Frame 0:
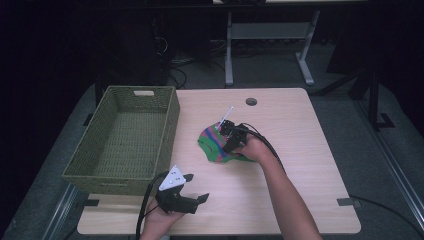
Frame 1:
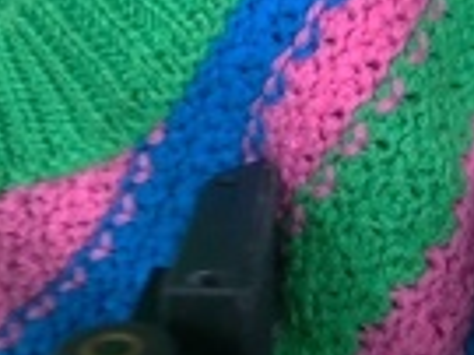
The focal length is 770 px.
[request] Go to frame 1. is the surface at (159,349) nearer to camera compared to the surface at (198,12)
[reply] Yes
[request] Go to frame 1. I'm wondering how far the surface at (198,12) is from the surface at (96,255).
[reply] 3.2 centimeters
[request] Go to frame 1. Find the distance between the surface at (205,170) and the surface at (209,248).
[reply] 1.9 centimeters
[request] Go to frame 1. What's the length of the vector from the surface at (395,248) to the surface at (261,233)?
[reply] 1.9 centimeters
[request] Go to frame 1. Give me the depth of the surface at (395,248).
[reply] 8.6 centimeters
